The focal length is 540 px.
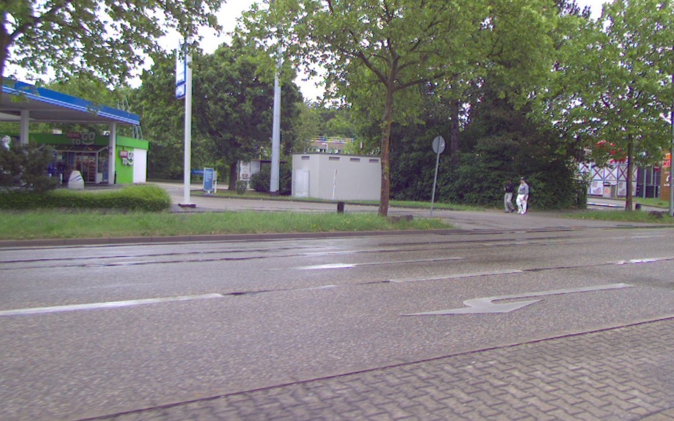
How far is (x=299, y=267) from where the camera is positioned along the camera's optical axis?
9.70 m

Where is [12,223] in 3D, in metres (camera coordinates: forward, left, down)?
(12.87, 8.01, 0.33)

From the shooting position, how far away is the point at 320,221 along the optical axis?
16825 mm

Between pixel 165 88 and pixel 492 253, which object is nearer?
pixel 492 253

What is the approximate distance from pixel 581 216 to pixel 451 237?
44.5 ft

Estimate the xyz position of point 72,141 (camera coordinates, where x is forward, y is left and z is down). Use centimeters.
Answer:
(3893, 1977, -494)

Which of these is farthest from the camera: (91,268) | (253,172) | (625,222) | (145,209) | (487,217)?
(253,172)

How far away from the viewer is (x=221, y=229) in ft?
48.2

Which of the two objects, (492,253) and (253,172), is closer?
(492,253)

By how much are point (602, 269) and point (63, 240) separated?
1147 cm

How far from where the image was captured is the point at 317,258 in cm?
1085

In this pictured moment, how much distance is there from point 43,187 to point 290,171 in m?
17.4

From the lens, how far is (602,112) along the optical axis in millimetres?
27688

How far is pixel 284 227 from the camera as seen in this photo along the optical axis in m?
15.9

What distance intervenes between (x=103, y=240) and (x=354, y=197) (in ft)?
58.8

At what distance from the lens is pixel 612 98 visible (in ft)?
84.7

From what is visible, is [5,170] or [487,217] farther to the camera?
[487,217]

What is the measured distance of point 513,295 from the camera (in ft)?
25.7

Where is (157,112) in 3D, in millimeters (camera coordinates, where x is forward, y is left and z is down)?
(31598, 10743, -5632)

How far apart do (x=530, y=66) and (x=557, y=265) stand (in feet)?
27.8

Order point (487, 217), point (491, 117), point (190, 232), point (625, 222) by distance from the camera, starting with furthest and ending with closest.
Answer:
point (491, 117), point (625, 222), point (487, 217), point (190, 232)

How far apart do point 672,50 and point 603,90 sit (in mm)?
4208

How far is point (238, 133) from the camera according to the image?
108 ft
